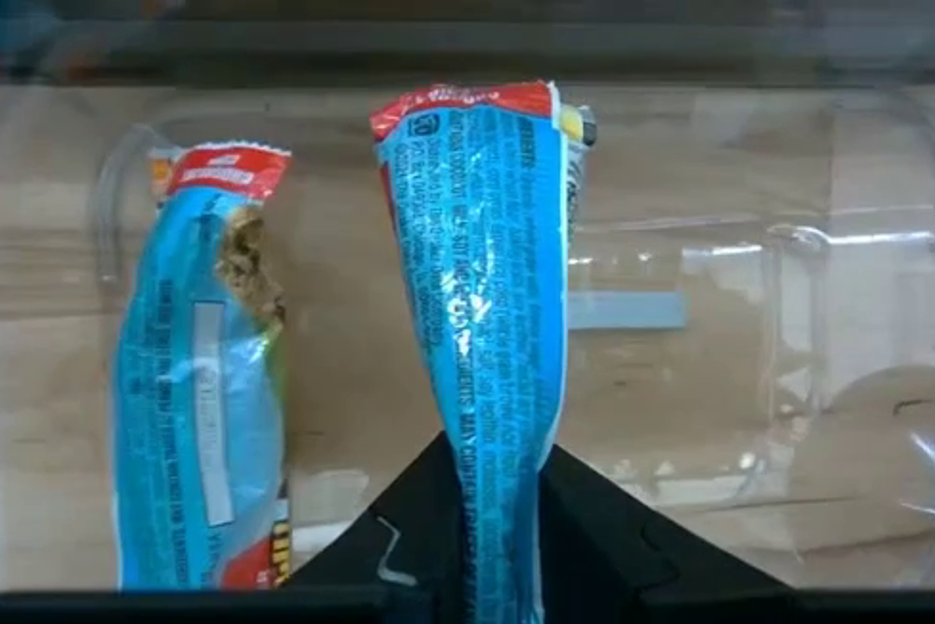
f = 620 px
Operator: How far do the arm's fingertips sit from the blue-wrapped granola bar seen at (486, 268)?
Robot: 3.7cm
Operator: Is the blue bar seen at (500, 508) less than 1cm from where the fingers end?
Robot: no
